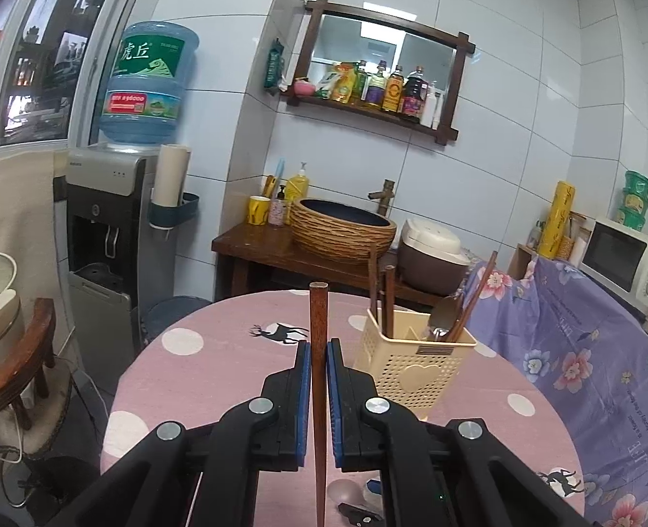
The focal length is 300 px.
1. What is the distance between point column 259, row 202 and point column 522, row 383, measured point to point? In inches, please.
41.9 in
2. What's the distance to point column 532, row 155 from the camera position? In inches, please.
I'd say 44.4 in.
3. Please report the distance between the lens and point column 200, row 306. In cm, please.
Roughly 99.3 cm.
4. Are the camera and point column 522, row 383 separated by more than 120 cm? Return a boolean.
False
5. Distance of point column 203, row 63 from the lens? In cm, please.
That's 77.6 cm.
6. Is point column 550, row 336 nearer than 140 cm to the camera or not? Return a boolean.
True
